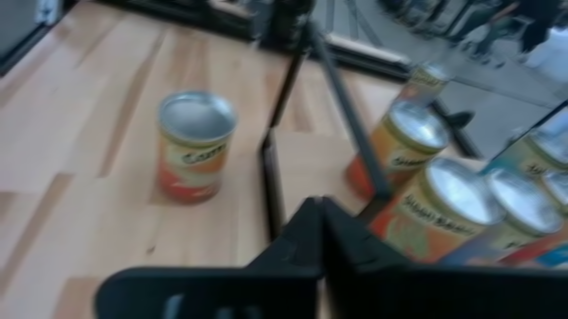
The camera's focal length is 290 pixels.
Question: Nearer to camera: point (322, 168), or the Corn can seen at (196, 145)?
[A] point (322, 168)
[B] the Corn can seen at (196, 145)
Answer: B

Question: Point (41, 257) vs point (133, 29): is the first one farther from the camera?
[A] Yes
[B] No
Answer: B

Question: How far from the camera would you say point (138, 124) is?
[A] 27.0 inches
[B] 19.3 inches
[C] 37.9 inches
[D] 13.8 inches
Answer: D

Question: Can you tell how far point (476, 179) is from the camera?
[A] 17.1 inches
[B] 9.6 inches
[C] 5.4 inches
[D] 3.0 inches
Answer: B

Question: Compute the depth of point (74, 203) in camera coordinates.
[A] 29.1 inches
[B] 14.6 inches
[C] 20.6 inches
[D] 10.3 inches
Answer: D

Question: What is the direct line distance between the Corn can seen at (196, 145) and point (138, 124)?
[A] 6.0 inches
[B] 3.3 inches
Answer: A

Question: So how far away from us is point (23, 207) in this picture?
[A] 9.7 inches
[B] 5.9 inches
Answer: A

